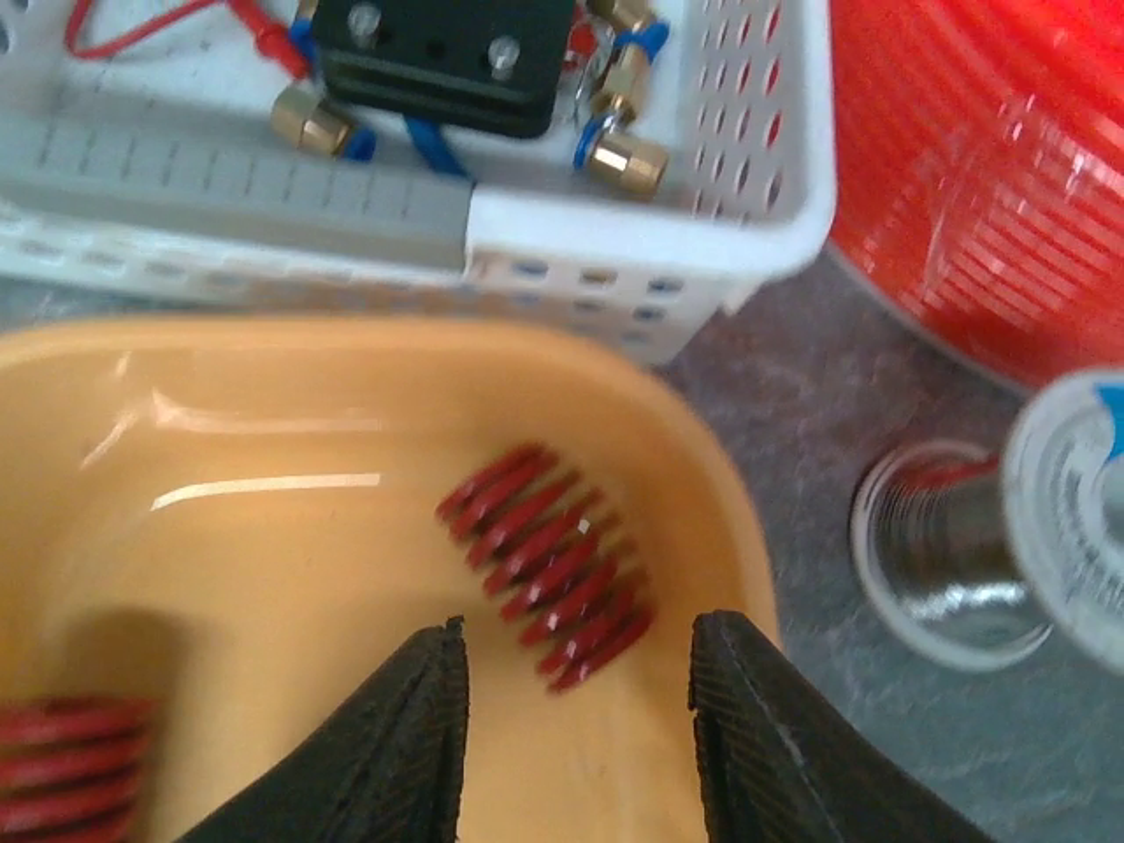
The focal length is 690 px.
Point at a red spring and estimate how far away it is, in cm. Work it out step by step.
Location: (540, 531)
Edge pixels: (490, 463), (619, 654)
Span in the image = √((619 − 490)² + (654 − 463)²) = 230 px
Real span ≈ 5.1 cm
Distance = focal length × real span / span in the image = 690 × 5.1 / 230 = 15.3 cm
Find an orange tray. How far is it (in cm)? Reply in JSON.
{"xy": [223, 543], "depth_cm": 16.6}
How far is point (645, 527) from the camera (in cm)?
16.0
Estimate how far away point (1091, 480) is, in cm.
13.6
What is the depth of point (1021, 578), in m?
0.130
